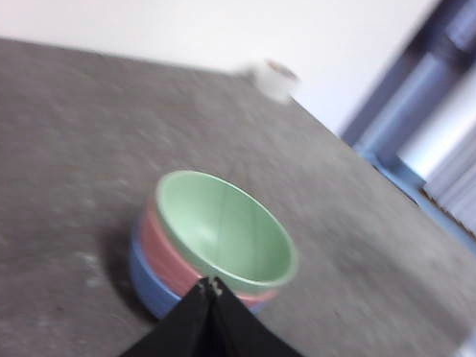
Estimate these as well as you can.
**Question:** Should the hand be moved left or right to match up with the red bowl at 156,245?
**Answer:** Hmm, left.

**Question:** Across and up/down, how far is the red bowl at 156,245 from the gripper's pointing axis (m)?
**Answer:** Go 0.044 m left and 0.087 m down.

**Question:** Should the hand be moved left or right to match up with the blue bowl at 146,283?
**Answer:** Hmm, left.

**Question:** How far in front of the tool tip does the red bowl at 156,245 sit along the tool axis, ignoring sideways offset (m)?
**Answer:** I'd say 0.213 m.

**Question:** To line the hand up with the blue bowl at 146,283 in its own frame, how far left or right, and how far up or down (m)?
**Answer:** Shift 0.054 m left and 0.121 m down.

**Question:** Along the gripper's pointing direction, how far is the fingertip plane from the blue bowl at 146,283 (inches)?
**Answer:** 8.2 in forward.

